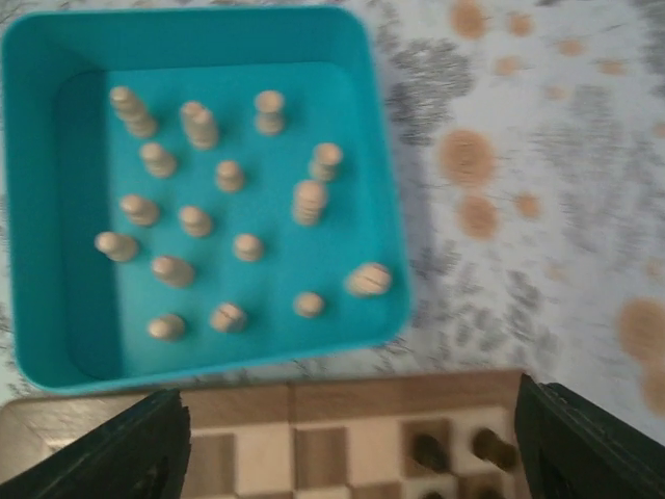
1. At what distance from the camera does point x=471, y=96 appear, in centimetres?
I'd estimate 30.9 cm.
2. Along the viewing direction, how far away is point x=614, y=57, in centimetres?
The camera is 32.8 cm from point x=614, y=57.
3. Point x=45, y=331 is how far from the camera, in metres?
That's 0.227 m.
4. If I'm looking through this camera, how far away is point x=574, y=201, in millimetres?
Depth: 305 mm.
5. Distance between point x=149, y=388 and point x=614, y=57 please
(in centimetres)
Around 39.2 cm, point to point.
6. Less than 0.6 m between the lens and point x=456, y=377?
yes
